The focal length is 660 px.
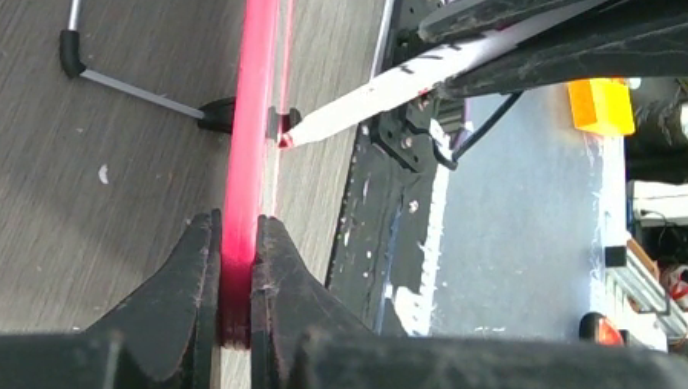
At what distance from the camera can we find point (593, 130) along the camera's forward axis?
3.168ft

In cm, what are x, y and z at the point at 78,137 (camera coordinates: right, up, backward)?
(-14.3, 3.1, -33.9)

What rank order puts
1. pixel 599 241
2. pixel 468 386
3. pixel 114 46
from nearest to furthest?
1. pixel 468 386
2. pixel 114 46
3. pixel 599 241

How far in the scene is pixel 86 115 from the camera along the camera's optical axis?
34.5 cm

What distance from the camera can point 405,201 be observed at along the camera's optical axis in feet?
1.90

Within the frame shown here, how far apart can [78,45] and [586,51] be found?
0.882ft

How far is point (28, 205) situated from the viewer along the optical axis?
0.31m

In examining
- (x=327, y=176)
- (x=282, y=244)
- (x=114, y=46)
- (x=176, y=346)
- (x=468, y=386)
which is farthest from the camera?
(x=327, y=176)

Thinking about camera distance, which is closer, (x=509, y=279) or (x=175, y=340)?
(x=175, y=340)

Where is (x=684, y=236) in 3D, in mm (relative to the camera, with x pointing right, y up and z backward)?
(1848, -221, -3981)

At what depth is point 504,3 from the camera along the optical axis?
0.18m

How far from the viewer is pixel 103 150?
35.1 centimetres

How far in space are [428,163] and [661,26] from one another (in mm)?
445

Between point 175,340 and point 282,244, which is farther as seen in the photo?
point 282,244

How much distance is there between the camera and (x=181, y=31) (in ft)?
1.34

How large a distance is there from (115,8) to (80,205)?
4.78 inches

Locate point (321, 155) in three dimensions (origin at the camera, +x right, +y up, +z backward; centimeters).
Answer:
(-1.9, 3.0, -50.3)

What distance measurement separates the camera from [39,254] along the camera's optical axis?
0.31 metres

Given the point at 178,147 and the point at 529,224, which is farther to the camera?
the point at 529,224

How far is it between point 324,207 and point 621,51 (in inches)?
13.34

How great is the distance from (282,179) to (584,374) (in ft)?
1.42

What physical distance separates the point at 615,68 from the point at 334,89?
0.36 metres

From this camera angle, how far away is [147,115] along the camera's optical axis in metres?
0.38
